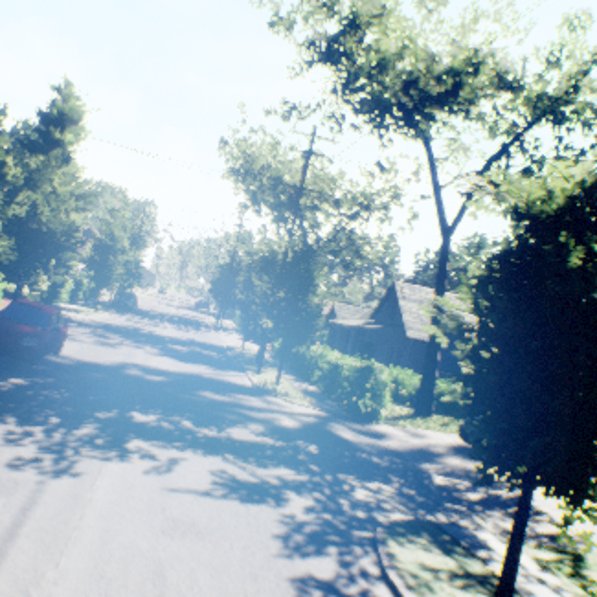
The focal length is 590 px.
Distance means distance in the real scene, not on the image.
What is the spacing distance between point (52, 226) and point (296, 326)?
36.0 feet

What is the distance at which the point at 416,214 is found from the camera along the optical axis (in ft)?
139

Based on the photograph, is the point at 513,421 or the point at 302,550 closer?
the point at 513,421

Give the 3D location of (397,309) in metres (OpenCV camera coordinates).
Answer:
(7.57, 0.80, 49.95)

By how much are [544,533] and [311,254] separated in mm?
14421

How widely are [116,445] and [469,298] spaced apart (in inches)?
287

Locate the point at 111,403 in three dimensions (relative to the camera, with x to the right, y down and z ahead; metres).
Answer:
(-4.88, 2.70, 14.69)

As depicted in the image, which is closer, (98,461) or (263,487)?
(98,461)

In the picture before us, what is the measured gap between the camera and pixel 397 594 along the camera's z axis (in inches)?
333

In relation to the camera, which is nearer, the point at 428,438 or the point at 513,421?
the point at 513,421

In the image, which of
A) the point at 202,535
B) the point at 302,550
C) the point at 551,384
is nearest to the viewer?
the point at 551,384

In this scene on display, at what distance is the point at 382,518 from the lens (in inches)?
455

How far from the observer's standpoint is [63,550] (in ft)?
22.2

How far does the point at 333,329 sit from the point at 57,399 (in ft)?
168

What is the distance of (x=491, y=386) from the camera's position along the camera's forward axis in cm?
788

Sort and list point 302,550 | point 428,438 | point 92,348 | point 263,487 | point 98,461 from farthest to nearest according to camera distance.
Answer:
point 92,348
point 428,438
point 263,487
point 98,461
point 302,550

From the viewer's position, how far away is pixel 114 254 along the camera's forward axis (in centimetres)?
3957

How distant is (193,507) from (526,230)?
633 cm

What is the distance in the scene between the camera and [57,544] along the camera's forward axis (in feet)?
22.5

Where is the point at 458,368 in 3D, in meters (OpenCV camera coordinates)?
(9.26, 4.14, 38.22)

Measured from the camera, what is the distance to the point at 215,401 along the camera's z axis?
61.5 feet

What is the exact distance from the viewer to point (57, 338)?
60.6 feet

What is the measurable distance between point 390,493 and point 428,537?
7.97ft
